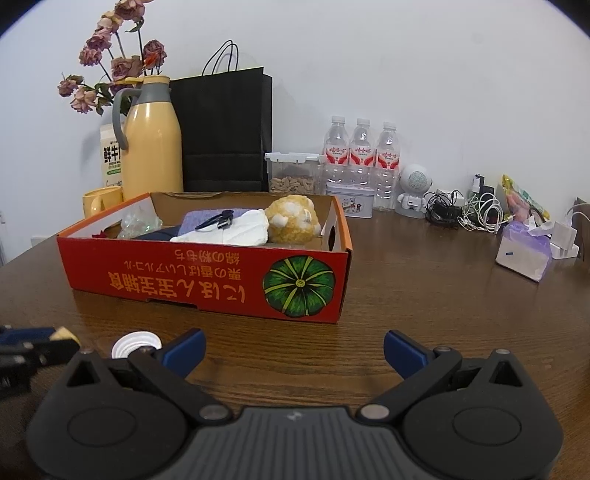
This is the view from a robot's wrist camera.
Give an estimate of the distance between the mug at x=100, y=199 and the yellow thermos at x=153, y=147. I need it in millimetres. 147 mm
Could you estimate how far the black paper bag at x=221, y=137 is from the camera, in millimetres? 552 mm
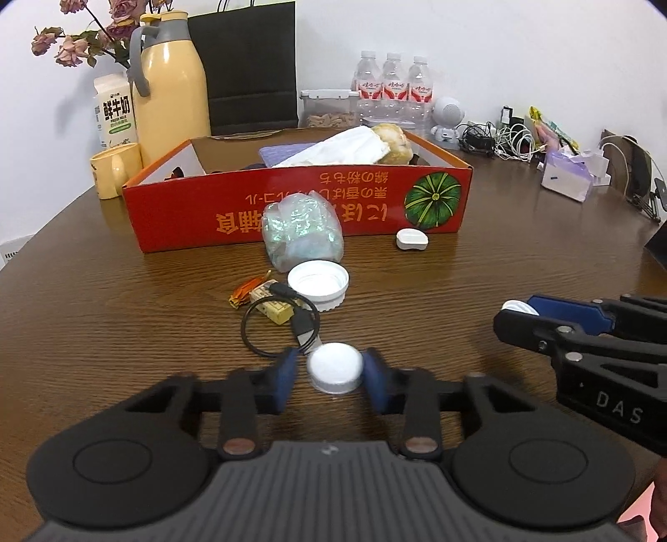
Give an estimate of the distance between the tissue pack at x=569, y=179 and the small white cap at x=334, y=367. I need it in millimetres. 570 mm
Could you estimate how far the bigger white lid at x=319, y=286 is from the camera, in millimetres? 203 mm
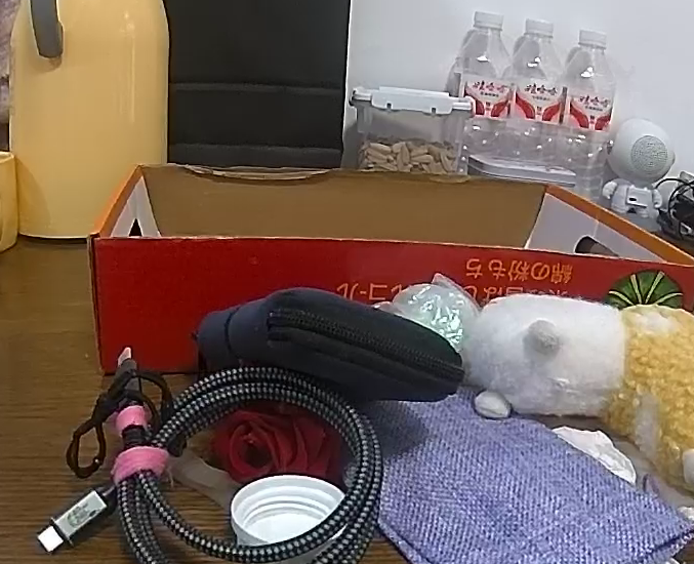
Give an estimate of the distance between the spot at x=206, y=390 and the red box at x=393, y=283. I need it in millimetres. 137 mm
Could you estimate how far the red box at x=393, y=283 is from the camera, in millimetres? 376 mm
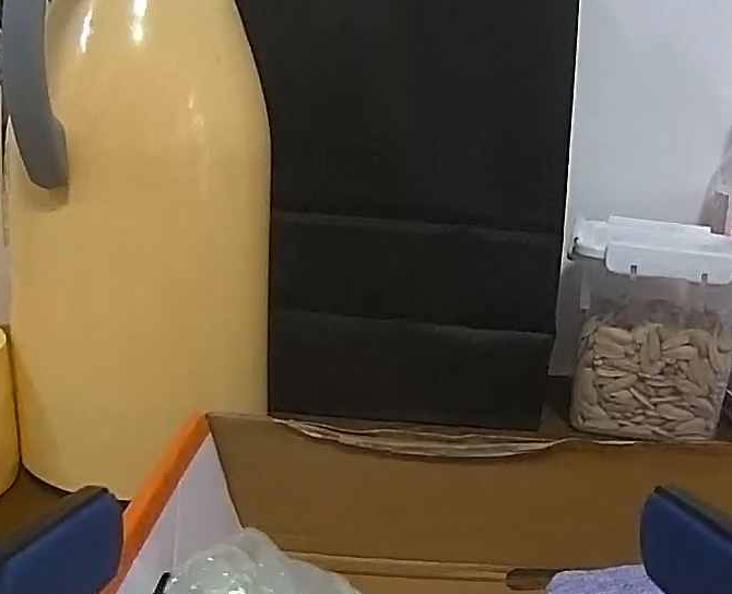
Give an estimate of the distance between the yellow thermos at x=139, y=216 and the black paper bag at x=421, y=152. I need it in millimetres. 189 mm
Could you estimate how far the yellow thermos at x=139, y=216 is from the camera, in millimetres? 357 mm
